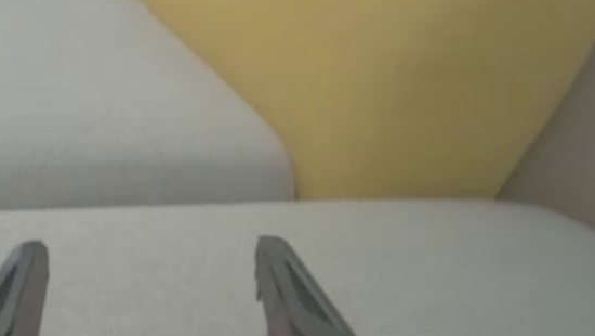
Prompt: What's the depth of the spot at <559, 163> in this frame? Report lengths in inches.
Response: 34 in

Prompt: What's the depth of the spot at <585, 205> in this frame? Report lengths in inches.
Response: 33 in

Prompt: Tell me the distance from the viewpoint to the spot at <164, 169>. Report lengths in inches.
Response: 22 in

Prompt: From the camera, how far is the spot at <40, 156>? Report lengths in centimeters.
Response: 49 cm

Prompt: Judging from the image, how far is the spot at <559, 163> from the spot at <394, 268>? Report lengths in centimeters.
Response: 49 cm

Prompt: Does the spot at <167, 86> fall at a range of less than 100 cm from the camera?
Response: Yes

